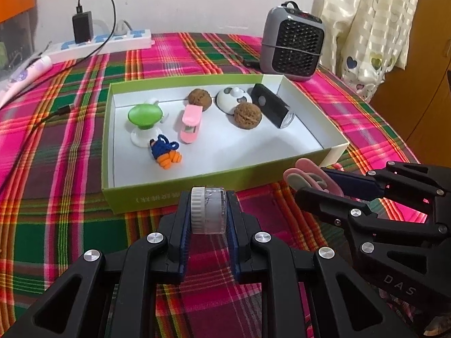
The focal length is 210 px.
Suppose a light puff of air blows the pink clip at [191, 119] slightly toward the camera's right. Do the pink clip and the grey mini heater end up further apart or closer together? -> closer together
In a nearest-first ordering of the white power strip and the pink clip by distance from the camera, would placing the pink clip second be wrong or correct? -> wrong
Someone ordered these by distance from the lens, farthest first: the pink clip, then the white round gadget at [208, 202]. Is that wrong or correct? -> correct
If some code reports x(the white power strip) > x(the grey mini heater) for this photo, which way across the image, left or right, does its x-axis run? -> left
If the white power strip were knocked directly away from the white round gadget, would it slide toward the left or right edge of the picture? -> left
